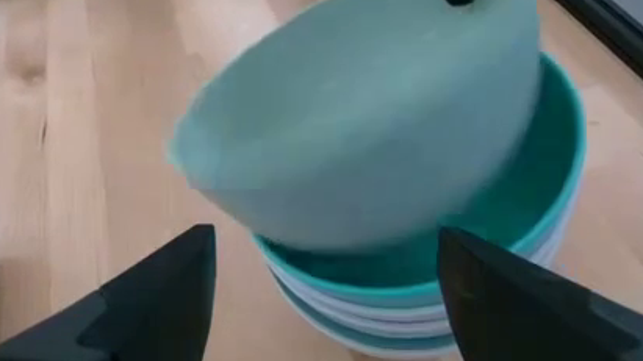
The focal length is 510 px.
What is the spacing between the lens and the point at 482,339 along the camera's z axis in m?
0.091

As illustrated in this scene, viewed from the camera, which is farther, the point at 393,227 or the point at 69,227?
the point at 69,227

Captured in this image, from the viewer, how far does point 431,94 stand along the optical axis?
0.144 m

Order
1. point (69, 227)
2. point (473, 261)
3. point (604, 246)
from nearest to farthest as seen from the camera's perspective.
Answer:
point (473, 261) → point (604, 246) → point (69, 227)

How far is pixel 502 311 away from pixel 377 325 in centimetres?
13.2

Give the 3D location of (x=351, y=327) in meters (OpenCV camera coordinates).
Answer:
(0.012, 0.063, 0.221)

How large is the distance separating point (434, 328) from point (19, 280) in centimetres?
31.1

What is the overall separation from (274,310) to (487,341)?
254 millimetres

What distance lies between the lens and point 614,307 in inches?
2.87

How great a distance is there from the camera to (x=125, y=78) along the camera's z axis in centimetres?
47.4

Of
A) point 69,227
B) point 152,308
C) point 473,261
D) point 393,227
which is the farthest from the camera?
point 69,227

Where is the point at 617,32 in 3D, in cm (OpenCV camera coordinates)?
(23.6, -11.9, 41.6)

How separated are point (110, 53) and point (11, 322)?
28.0 centimetres

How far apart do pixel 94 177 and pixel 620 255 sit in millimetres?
389

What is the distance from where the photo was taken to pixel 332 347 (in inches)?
12.36

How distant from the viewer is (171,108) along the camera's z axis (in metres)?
0.445

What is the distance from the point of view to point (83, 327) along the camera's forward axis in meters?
0.061

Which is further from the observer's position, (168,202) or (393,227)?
(168,202)

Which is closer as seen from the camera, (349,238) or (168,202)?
(349,238)

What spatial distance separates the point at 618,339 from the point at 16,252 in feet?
1.366

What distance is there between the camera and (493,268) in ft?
0.285

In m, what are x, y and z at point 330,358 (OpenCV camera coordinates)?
(0.005, 0.108, 0.311)

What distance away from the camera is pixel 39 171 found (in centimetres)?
42.0
